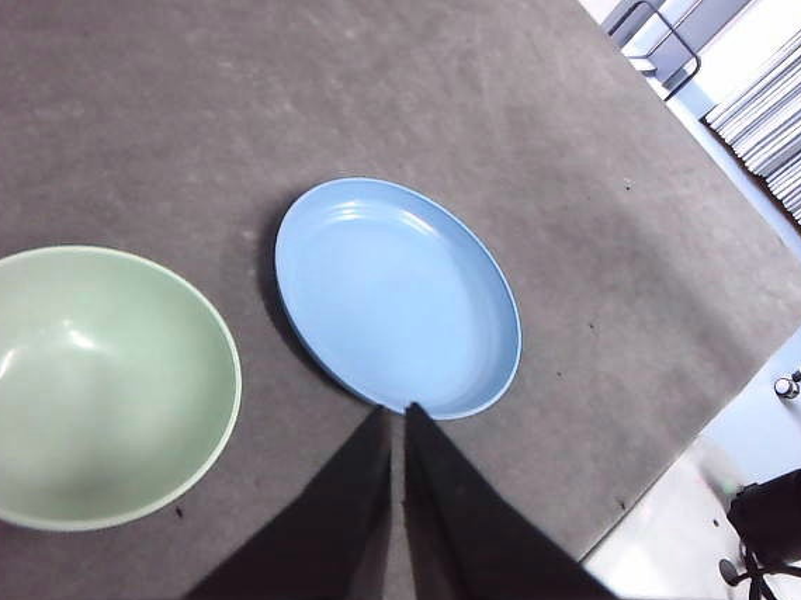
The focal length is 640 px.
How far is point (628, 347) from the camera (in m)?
0.590
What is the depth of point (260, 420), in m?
0.373
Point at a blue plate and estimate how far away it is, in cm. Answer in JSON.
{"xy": [395, 295], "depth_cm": 47.2}
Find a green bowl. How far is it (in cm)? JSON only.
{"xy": [80, 382], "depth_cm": 33.7}
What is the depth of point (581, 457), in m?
0.483
